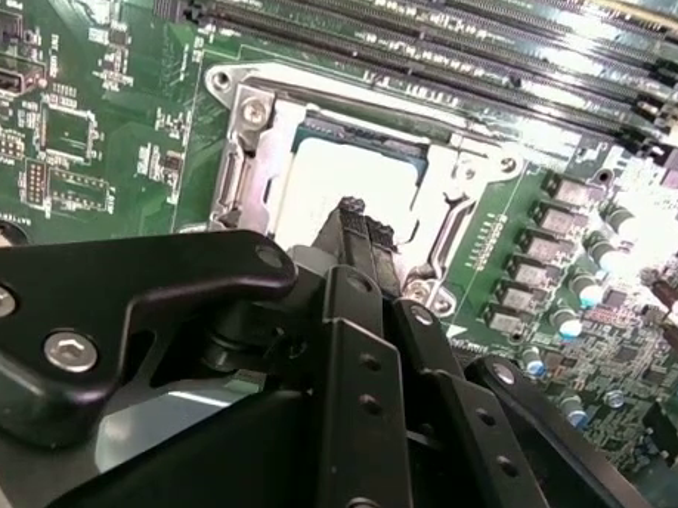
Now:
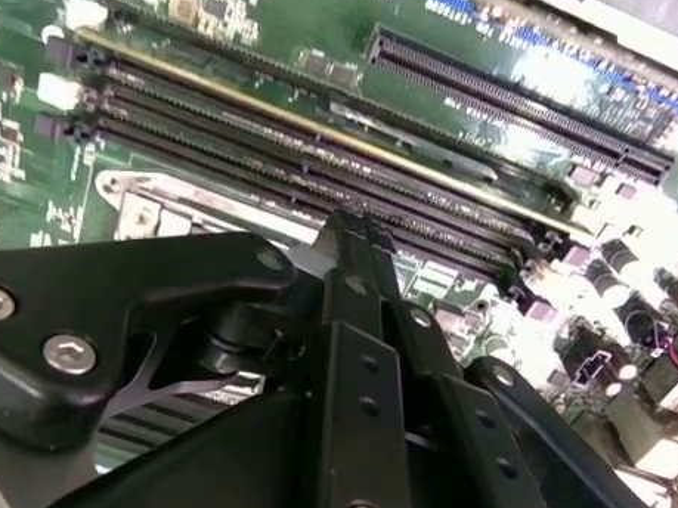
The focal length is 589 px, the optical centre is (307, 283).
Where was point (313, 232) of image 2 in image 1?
[429, 110]
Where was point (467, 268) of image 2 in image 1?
[591, 130]
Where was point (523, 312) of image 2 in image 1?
[659, 167]
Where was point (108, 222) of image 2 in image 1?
[218, 122]
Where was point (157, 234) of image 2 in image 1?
[270, 127]
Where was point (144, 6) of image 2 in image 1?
out of view
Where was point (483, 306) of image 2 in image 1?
[606, 177]
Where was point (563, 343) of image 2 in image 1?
out of view
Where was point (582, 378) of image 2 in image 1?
out of view
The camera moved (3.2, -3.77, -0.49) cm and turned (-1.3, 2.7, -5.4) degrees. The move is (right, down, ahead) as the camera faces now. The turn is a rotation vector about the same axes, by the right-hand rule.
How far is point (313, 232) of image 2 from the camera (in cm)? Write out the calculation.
In image 1: (429, 110)
Lens distortion: small
Without the rotation = (429, 110) rotated by (1.3, -2.7, 5.4) degrees = (417, 108)
Shift in y = 108 − 232 = -124 px
Pixels from centre = 108 − 283 = -175 px
Depth = (focal length × move down − pixels from centre × move ahead) / shift = (589 × (-3.77) − (-175) × (-0.49)) / (-124) = (-2220.53 − 85.75) / (-124) = -2306.28 / (-124) = 18.6 cm
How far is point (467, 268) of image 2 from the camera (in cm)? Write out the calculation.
In image 1: (591, 130)
Lens distortion: small
Without the rotation = (591, 130) rotated by (1.3, -2.7, 5.4) degrees = (572, 145)
Shift in y = 145 − 268 = -123 px
Pixels from centre = 145 − 283 = -138 px
Depth = (focal length × move down − pixels from centre × move ahead) / shift = (589 × (-3.77) − (-138) × (-0.49)) / (-123) = (-2220.53 − 67.62) / (-123) = -2288.15 / (-123) = 18.6 cm
